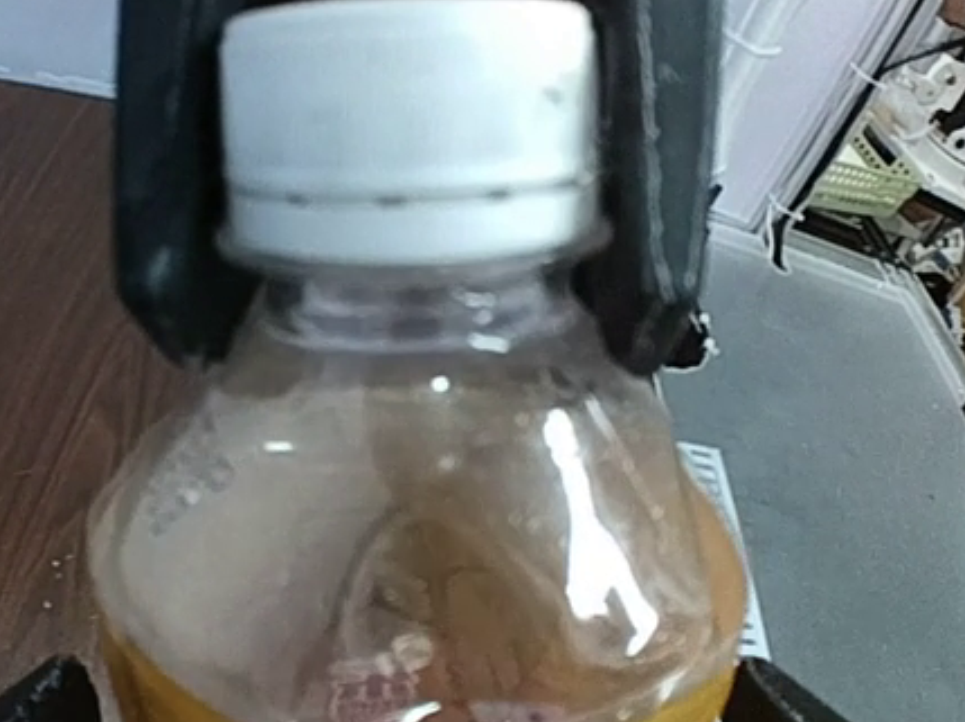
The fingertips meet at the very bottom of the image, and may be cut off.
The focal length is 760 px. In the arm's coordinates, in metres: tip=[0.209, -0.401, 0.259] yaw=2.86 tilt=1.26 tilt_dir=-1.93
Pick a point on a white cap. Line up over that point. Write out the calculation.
White cap: at (406, 129)
Going straight down, the gripper lands at: (410, 712)
Error right in the image ≈ -0.019 m
Error up in the image ≈ 0.007 m
Image right, in the arm's axes = (cos(yaw), sin(yaw)) = (cos(2.86), sin(2.86)) = (-0.961, 0.278)
Image up, in the arm's axes = (-sin(yaw), cos(yaw)) = (-0.278, -0.961)
Move = error right * image right + error up * image up = -0.019 * (-0.961, 0.278) + 0.007 * (-0.278, -0.961) = (0.016, -0.012) m
New position = tip + move = (0.209, -0.401) + (0.016, -0.012) = (0.225, -0.413) m
Distance to move = sqrt(0.016^2 + (-0.012)^2) = 0.02000 m
Lined up to begin with (within 0.02 m)? 0.02000 >= 0.02, so no
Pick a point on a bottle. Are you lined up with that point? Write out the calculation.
Bottle: at (419, 579)
Going straight down, the gripper lands at: (410, 712)
Error right in the image ≈ -0.013 m
Error up in the image ≈ -0.009 m (measured in the arm's xy plane; from this camera angle, the point appears above the landing spot)
Image right, in the arm's axes = (cos(yaw), sin(yaw)) = (cos(2.86), sin(2.86)) = (-0.961, 0.278)
Image up, in the arm's axes = (-sin(yaw), cos(yaw)) = (-0.278, -0.961)
Move = error right * image right + error up * image up = -0.013 * (-0.961, 0.278) + (-0.009) * (-0.278, -0.961) = (0.015, 0.005) m
New position = tip + move = (0.209, -0.401) + (0.015, 0.005) = (0.224, -0.396) m
Distance to move = sqrt(0.015^2 + 0.005^2) = 0.016 m
Lined up (within 0.02 m)? 0.016 < 0.02, so yes
